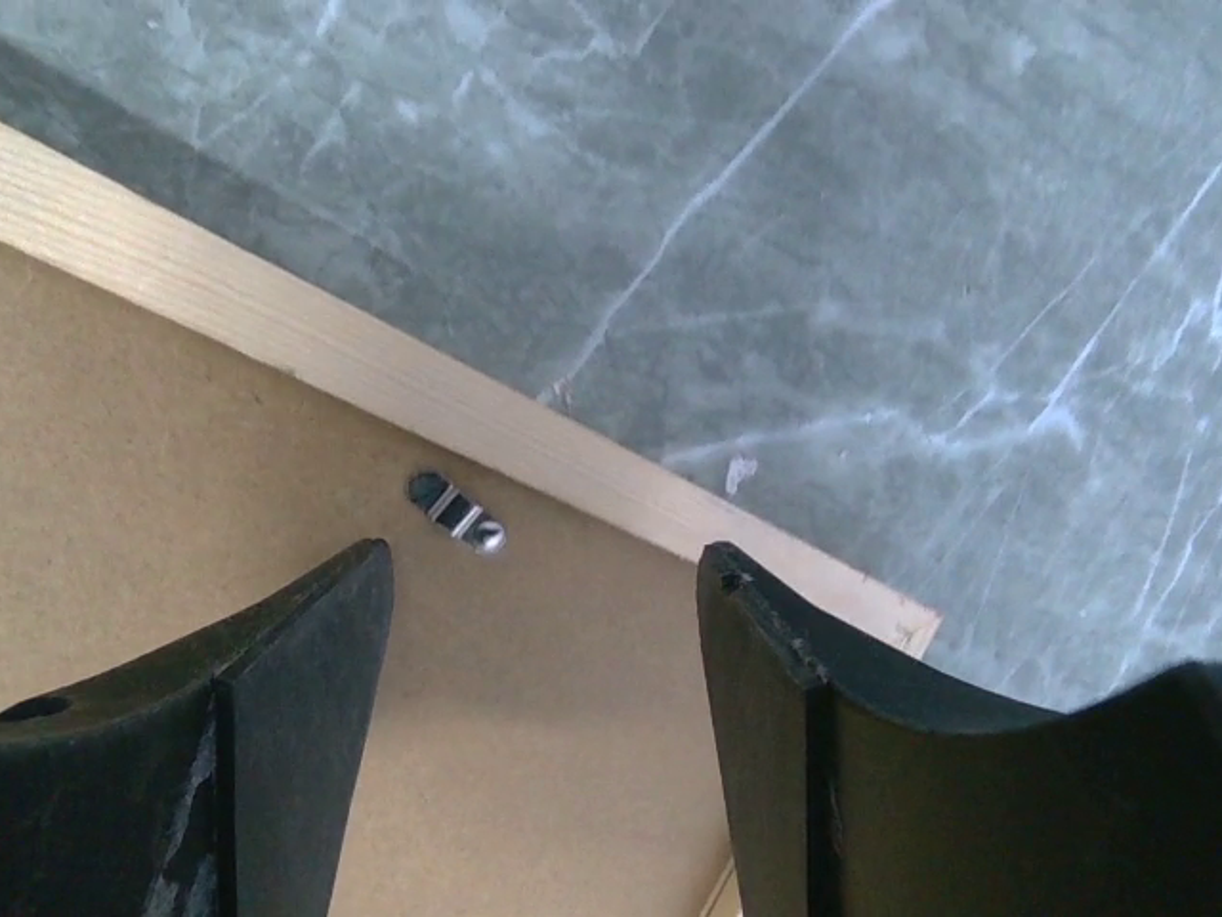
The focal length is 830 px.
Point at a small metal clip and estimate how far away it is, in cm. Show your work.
Location: (438, 497)
Opposite edges: (412, 478), (500, 548)
Span in the image = sqrt((500 - 412)^2 + (548 - 478)^2) = 112 px
Real span ≈ 2.3 cm
Depth = focal length * real span / span in the image = 830 * 2.3 / 112 = 17.0 cm
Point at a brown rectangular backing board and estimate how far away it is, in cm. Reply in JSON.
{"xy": [50, 482], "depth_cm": 13.8}
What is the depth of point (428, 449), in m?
0.160
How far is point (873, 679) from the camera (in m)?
0.082
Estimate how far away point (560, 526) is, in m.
0.174
